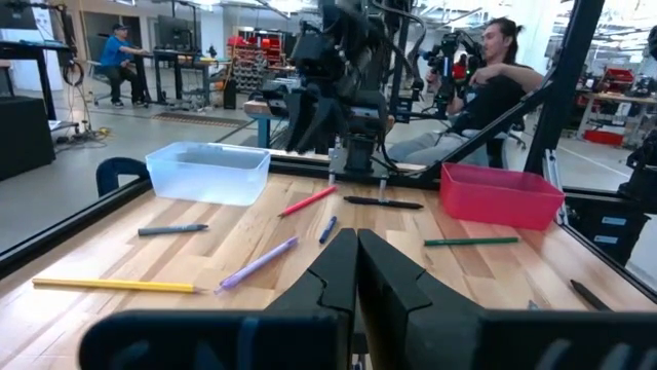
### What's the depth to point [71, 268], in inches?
~14.4 in

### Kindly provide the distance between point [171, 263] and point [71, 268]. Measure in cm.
~10.4 cm

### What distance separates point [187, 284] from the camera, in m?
~0.353 m

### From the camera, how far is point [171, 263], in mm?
~393 mm

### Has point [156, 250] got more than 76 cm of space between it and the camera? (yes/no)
no

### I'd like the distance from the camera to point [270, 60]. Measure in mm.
~4439 mm

